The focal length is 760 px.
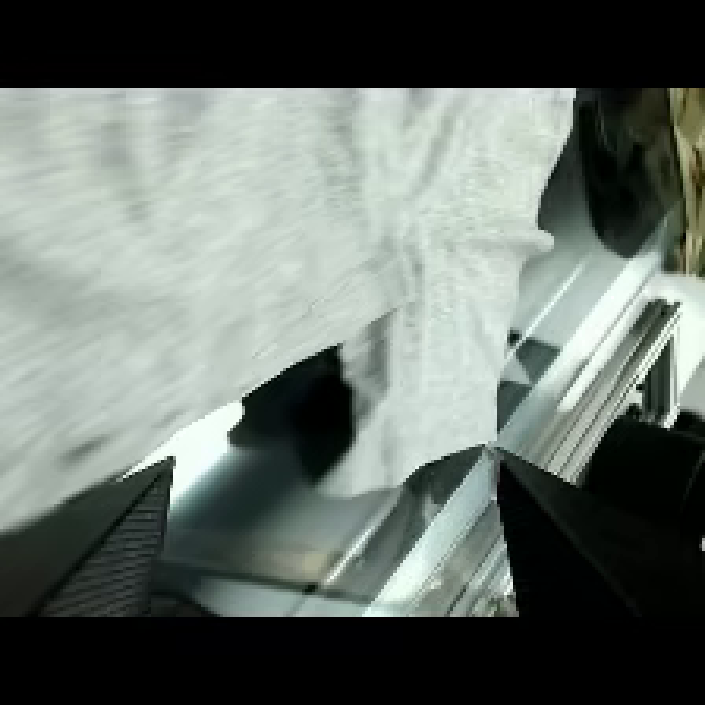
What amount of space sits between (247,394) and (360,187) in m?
0.10

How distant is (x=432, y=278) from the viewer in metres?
0.38

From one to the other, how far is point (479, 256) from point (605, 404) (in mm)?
265

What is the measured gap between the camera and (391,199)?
1.094 ft

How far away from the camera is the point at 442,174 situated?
1.173 ft

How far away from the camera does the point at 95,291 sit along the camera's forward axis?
8.95 inches

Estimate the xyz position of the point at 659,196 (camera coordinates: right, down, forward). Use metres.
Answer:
(0.268, -0.137, 0.613)

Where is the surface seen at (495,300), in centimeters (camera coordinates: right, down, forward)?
(9.5, -3.7, 43.2)

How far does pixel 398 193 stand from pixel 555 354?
24.6cm

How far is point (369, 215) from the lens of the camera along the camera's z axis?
32.4cm

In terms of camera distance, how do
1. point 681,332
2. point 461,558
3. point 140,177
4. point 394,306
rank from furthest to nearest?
point 681,332, point 461,558, point 394,306, point 140,177

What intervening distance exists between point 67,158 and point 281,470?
167mm

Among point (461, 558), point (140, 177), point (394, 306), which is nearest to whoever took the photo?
point (140, 177)

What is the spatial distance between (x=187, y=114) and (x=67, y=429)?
4.17 inches

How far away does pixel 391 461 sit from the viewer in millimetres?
372

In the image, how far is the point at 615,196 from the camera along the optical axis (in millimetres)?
550

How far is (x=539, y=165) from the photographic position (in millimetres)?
430

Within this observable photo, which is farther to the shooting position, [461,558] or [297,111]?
[461,558]

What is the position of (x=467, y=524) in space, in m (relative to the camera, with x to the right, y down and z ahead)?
(0.089, 0.102, 0.484)

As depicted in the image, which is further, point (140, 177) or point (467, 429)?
point (467, 429)

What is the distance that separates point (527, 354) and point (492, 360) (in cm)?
6.8

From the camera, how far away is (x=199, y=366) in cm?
26.5

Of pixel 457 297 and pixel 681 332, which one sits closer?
pixel 457 297
